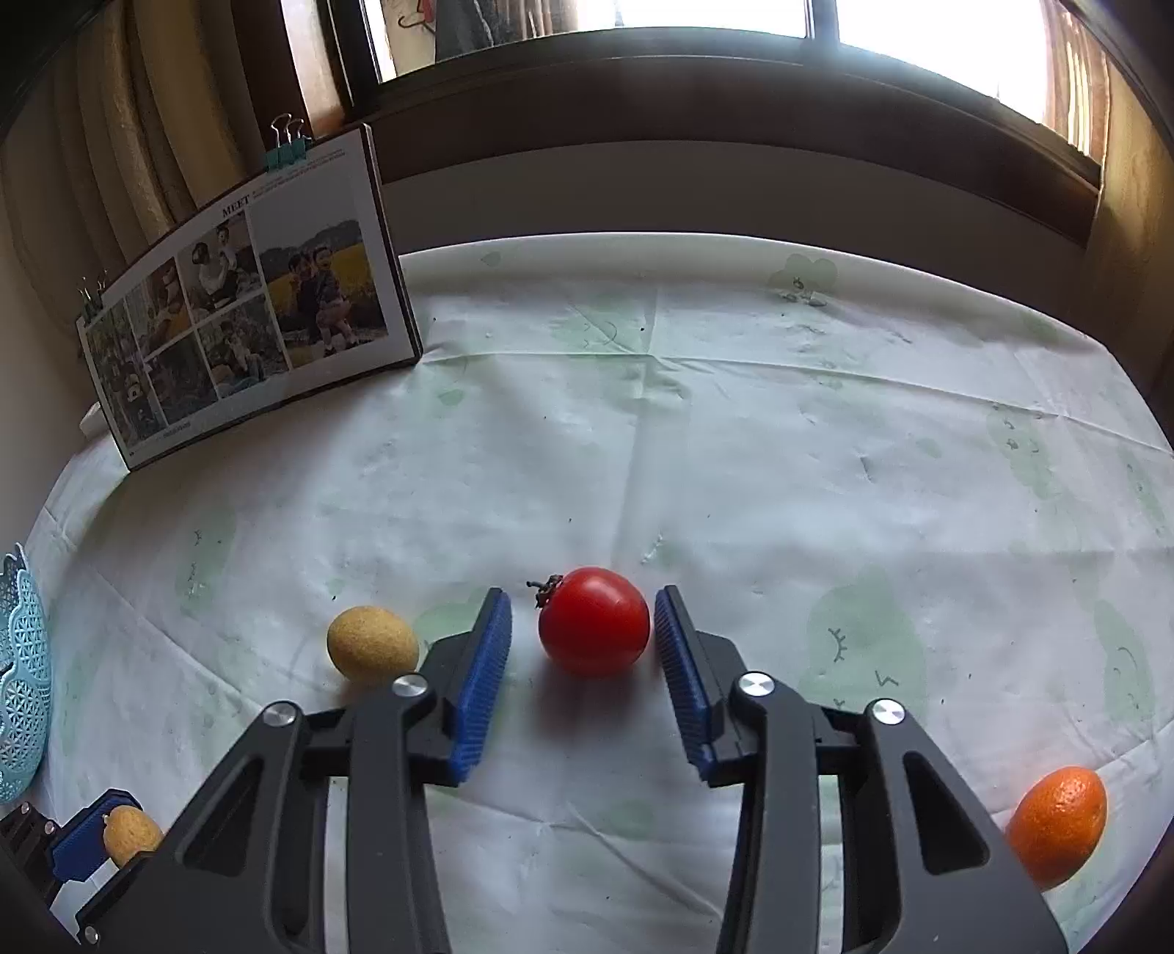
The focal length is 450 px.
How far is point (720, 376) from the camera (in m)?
0.19
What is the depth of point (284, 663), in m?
0.13
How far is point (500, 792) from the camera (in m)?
0.10
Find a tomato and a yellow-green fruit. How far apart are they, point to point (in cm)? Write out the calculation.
Tomato: at (593, 621), depth ≈ 10.5 cm
Yellow-green fruit: at (373, 647), depth ≈ 10.9 cm
Difference across the image ≈ 6.2 cm
Depth difference = 10.9 - 10.5 = 0.4 cm
Total distance = √(difference across the image² + depth difference²) = √(6.2² + 0.4²) = 6.2 cm
